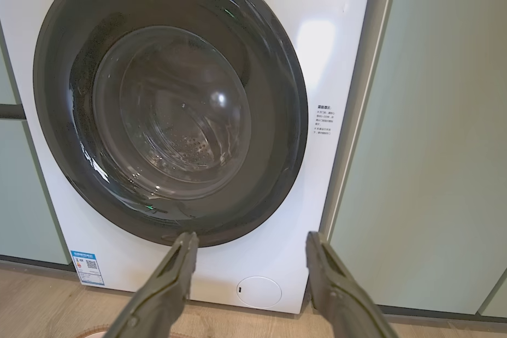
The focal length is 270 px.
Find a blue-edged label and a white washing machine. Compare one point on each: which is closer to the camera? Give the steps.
Blue-edged label: pixel (83, 258), depth ≈ 69.1 cm
White washing machine: pixel (182, 92), depth ≈ 49.1 cm
Comparison: 49.1 < 69.1
Closer: white washing machine
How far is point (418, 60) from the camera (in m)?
0.431
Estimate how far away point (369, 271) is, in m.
0.629
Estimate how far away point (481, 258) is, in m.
0.588
